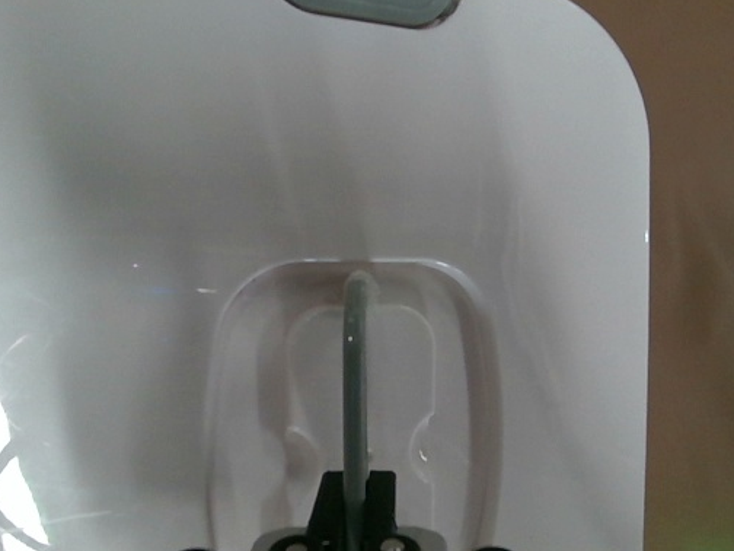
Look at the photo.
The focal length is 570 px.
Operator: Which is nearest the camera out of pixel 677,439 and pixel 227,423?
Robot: pixel 227,423
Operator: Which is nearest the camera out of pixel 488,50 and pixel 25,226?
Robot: pixel 25,226
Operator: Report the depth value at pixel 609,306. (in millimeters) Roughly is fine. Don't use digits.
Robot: two hundred fourteen millimetres
